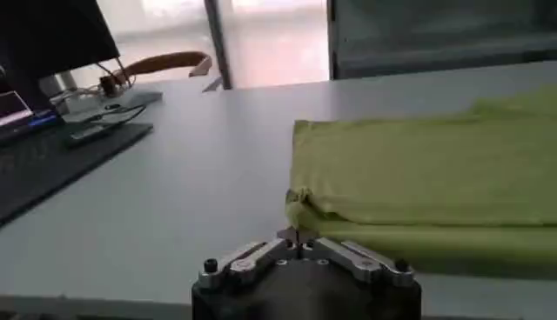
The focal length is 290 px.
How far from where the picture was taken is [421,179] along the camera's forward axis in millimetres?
303

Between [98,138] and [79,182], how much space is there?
5.19 inches

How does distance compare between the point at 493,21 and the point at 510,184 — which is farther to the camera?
the point at 493,21

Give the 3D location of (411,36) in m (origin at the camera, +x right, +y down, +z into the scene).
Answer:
(0.631, -0.611, 1.367)

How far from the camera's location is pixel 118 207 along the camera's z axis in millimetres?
338

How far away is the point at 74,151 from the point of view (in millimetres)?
477

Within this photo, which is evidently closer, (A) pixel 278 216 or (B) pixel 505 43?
(A) pixel 278 216

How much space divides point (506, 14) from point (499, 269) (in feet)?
5.261

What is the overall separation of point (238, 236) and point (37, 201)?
11.65 inches

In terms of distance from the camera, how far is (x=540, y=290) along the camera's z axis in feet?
0.622

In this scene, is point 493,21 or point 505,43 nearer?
point 505,43

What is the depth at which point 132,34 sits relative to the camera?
185.1cm

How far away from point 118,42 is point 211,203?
2.040 meters

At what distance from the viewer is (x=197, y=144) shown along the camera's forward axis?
46.6cm

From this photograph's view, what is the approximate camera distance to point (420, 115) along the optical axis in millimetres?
451

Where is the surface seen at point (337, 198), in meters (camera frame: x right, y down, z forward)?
(0.058, 0.035, 0.289)

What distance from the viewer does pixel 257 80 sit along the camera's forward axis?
186.0 cm

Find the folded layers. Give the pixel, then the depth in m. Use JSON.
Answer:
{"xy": [426, 174], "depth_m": 0.311}
